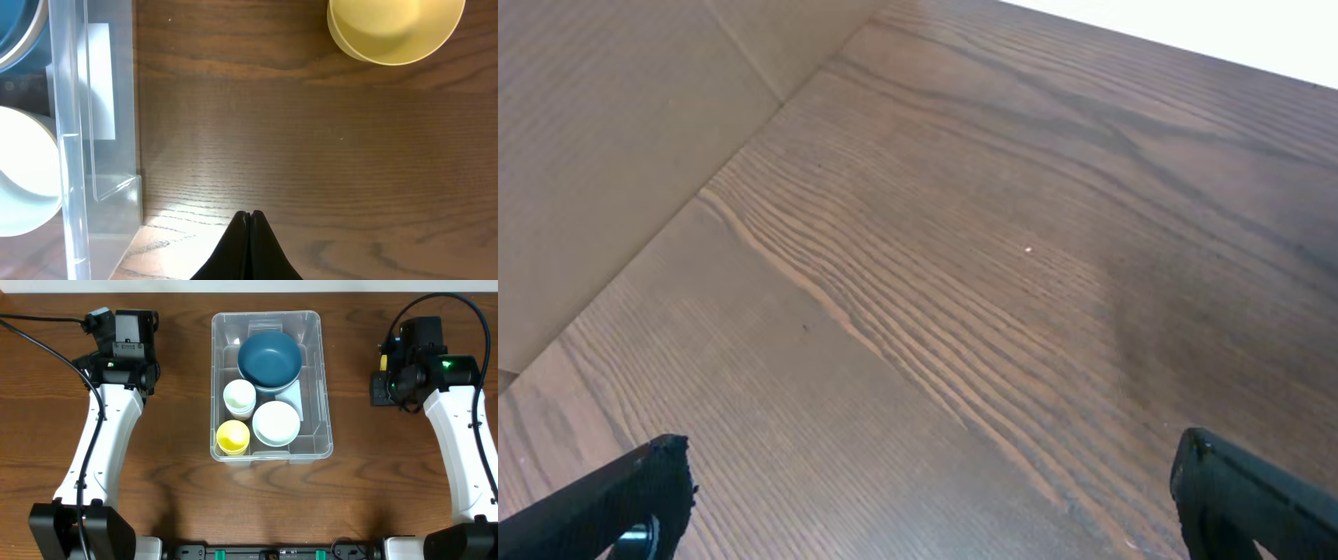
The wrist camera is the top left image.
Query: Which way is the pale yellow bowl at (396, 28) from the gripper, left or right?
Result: right
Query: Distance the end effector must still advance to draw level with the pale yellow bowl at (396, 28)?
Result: 21.9cm
